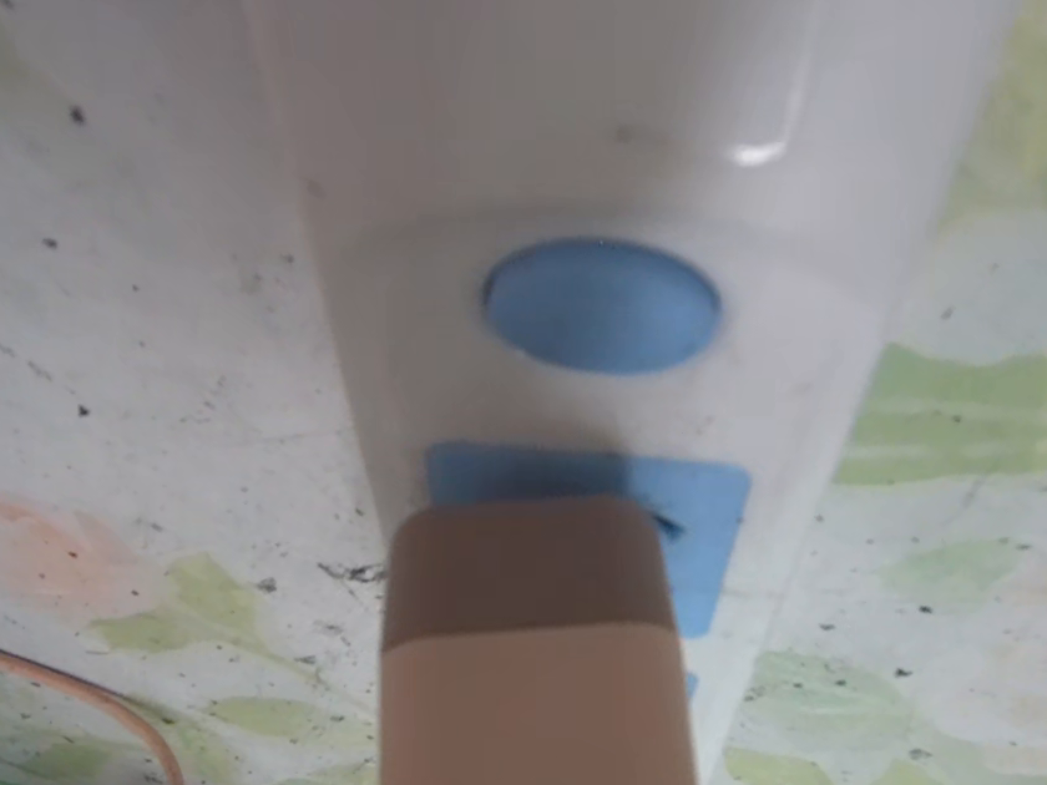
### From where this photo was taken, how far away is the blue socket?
~91 mm

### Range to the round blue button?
~68 mm

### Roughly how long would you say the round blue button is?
~20 mm

